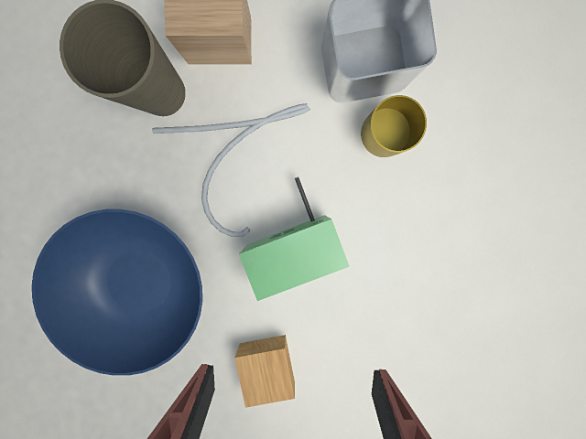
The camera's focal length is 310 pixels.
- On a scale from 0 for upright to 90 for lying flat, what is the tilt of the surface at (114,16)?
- Around 6 deg
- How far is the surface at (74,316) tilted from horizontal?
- Around 51 deg
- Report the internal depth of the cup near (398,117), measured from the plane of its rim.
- Around 4 centimetres
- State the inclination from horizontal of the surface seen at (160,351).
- Around 59 deg
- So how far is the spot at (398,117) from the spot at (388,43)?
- Around 8 centimetres
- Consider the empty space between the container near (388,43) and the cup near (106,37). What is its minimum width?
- Around 15 centimetres
